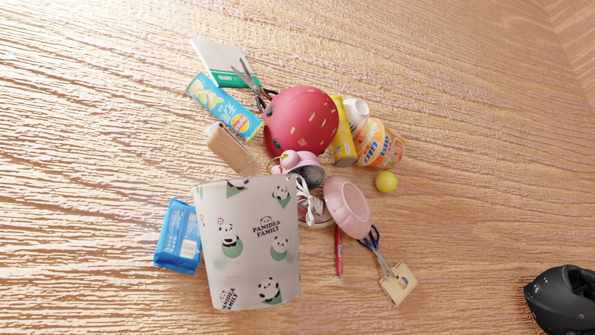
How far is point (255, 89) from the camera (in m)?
1.194
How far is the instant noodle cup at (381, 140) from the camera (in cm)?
129.8
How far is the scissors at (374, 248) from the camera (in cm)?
119.3
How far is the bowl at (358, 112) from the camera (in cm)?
136.7
